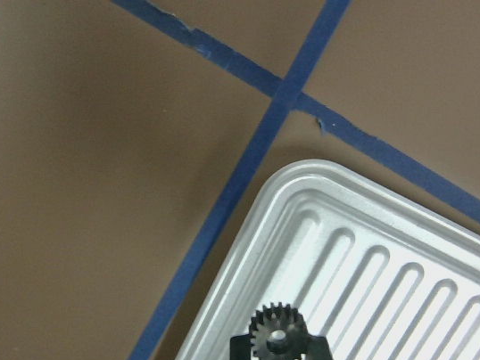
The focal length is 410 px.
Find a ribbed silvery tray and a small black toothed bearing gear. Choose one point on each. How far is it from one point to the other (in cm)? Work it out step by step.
Ribbed silvery tray: at (418, 303), depth ≈ 21.5 cm
Small black toothed bearing gear: at (277, 327), depth ≈ 16.3 cm
Offset across the image ≈ 7.7 cm
Depth offset = 21.5 - 16.3 = 5.2 cm
Total distance = √(offset across the image² + depth offset²) = √(7.7² + 5.2²) = 9.3 cm
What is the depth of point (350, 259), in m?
0.211
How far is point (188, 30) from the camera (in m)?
0.192
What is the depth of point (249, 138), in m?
0.201
